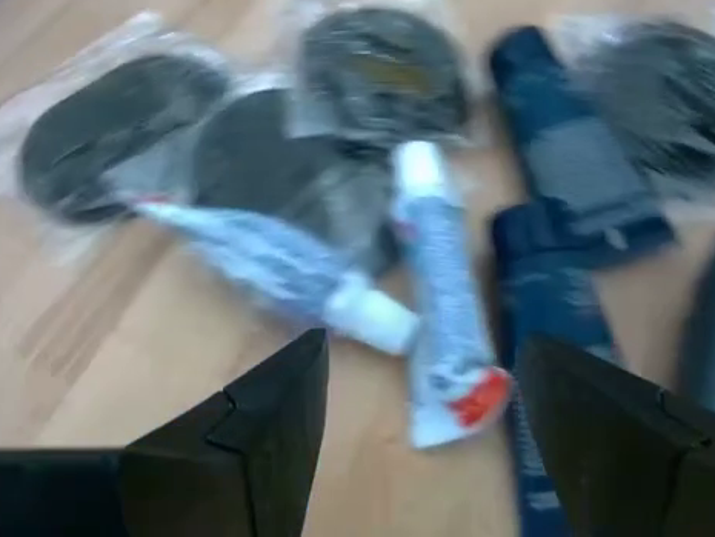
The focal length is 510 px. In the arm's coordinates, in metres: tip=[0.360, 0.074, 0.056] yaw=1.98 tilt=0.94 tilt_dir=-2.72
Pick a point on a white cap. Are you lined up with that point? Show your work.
White cap: at (365, 314)
Spot straight below the gripper: (409, 422)
Offset right in the image ≈ -0.013 m
Offset up in the image ≈ 0.030 m
Image right, in the arm's axes = (cos(yaw), sin(yaw)) = (cos(1.98), sin(1.98)) = (-0.398, 0.917)
Image up, in the arm's axes = (-sin(yaw), cos(yaw)) = (-0.917, -0.398)
Move = offset right * image right + offset up * image up = -0.013 * (-0.398, 0.917) + 0.030 * (-0.917, -0.398) = (-0.022, -0.024) m
New position = tip + move = (0.360, 0.074) + (-0.022, -0.024) = (0.338, 0.050) m
Length of the move = sqrt((-0.022)^2 + (-0.024)^2) = 0.033 m
Lined up (within 0.02 m)? 0.033 >= 0.02, so no
